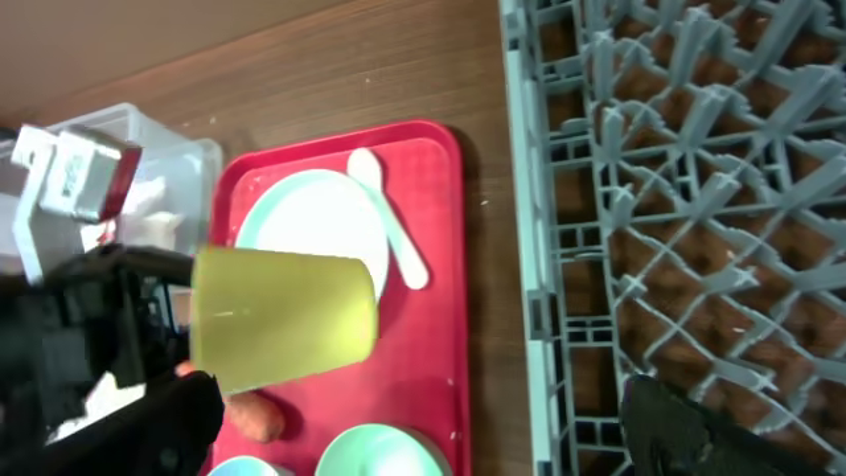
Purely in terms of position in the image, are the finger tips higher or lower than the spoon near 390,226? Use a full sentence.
In the image, the finger tips appear lower than the spoon near 390,226.
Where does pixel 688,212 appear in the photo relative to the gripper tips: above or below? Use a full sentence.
In the photo, pixel 688,212 is above the gripper tips.
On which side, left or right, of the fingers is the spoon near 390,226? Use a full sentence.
With the gripper as reference, the spoon near 390,226 sits to the left.
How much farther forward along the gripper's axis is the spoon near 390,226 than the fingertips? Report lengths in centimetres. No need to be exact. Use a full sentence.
Depth-wise, along the approach, the spoon near 390,226 lies in front of the fingers by 30cm.
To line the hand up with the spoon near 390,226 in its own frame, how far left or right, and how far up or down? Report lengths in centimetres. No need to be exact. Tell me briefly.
The gripper should go 3cm to the left and 9cm down.
